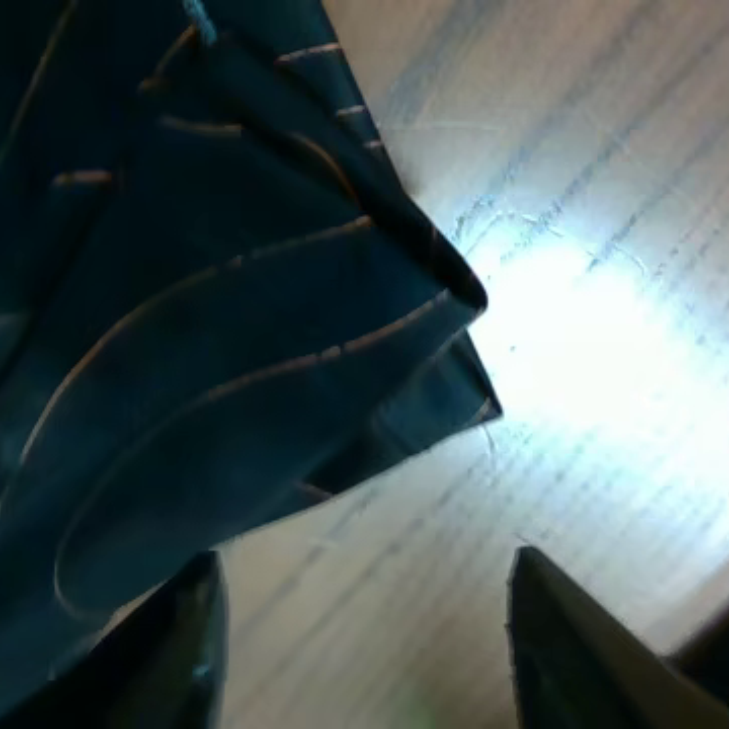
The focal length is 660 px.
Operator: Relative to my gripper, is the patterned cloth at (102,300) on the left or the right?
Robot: My answer: left.
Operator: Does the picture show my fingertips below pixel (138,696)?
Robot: No.
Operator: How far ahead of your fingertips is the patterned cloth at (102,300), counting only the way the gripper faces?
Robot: 3.9 cm forward.
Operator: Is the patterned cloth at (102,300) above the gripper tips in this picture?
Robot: Yes.
